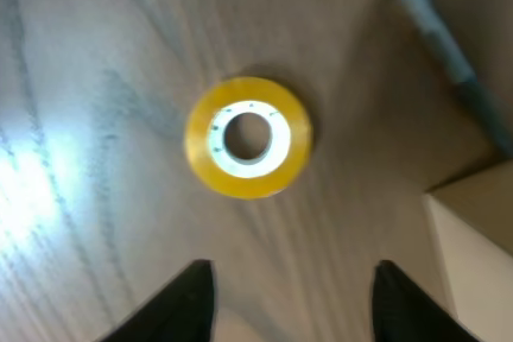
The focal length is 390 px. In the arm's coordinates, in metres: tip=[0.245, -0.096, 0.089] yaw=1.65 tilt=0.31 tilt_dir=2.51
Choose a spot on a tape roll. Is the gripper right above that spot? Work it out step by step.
Tape roll: at (241, 178)
Spot straight below the gripper: (250, 176)
Offset right in the picture ~ -0.004 m
Offset up in the picture ~ -0.001 m
Picture right, in the arm's axes = (cos(yaw), sin(yaw)) = (cos(1.65), sin(1.65)) = (-0.079, 0.997)
Picture up, in the arm's axes = (-sin(yaw), cos(yaw)) = (-0.997, -0.079)
Move = offset right * picture right + offset up * picture up = -0.004 * (-0.079, 0.997) + (-0.001) * (-0.997, -0.079) = (0.001, -0.004) m
Goal = tip + move = (0.245, -0.096) + (0.001, -0.004) = (0.246, -0.100) m
Distance to move = sqrt(0.001**2 + (-0.004)**2) = 0.004 m
Lined up (within 0.02 m)? 0.004 < 0.02, so yes
